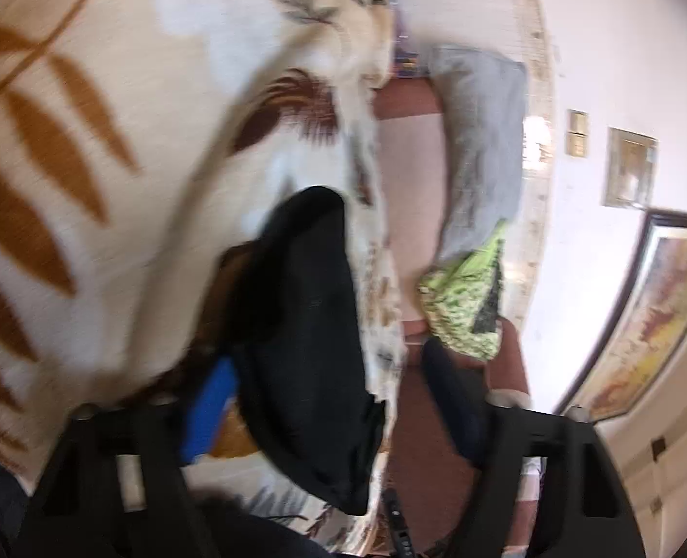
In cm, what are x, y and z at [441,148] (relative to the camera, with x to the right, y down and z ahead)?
(24.2, -31.6, 65.3)

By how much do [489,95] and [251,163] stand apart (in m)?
0.692

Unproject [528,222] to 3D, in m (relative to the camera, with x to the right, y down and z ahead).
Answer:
(0.707, -0.208, 0.967)

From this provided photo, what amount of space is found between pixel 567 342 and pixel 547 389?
1.570 feet

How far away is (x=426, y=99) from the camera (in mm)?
587

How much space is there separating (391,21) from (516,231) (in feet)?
2.826

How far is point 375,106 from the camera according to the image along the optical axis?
0.585 m

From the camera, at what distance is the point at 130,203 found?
62mm

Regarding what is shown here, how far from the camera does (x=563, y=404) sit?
5.300ft

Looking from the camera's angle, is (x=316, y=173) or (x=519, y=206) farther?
(x=519, y=206)

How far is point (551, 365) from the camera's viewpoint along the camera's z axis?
1.401 m

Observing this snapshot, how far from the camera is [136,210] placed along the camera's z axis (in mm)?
64

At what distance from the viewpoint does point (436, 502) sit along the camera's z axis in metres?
0.681

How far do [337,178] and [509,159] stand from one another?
68.8cm

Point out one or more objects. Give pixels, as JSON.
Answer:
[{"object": "pants", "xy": [306, 338]}]

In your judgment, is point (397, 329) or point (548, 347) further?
point (548, 347)

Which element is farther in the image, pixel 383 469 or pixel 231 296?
pixel 383 469

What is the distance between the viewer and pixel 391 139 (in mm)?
633
